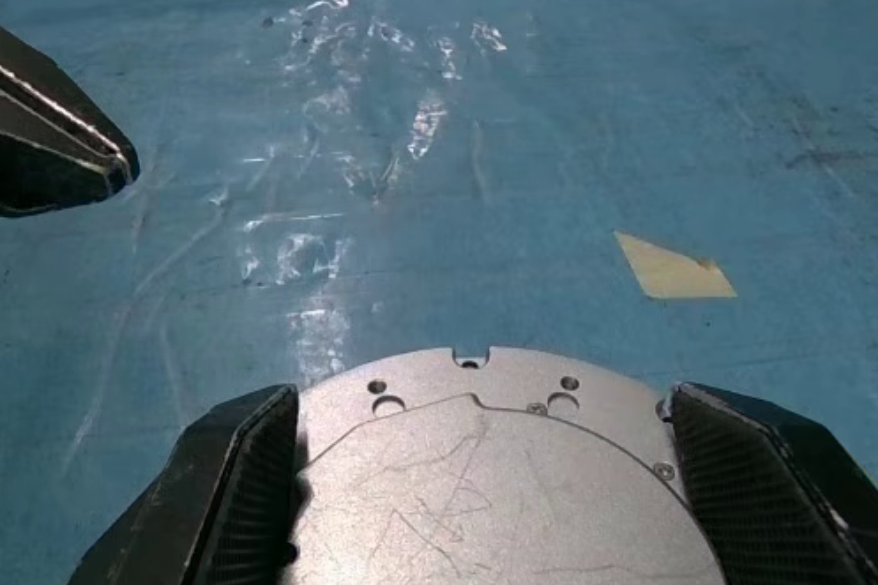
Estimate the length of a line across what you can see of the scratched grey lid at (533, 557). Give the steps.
True span ≈ 5.0 cm
Endpoints: (299, 557), (712, 557)
Span in pixels = 712 - 299 = 413 px
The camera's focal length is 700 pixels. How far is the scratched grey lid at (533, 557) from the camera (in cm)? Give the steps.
Depth = focal length · true span / span in pixels = 700 · 5.0 / 413 = 8.5 cm
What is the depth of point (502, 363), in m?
0.11
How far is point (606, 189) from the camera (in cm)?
21.9
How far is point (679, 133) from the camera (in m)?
0.24
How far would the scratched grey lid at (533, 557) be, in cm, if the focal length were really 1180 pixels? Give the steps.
Depth = focal length · true span / span in pixels = 1180 · 5.0 / 413 = 14.3 cm
